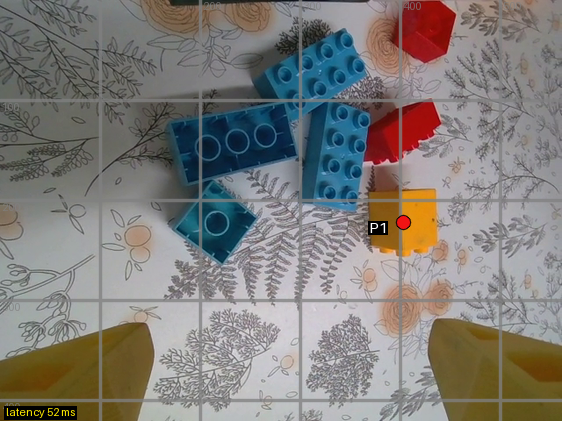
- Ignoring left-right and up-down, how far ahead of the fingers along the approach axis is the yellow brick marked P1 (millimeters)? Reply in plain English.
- Moving straight along its axis, the tool tip reaches the level of the yellow brick marked P1 after 121 millimeters.
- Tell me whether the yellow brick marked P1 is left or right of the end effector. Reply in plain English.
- For alignment with the yellow brick marked P1, the direction of travel is right.
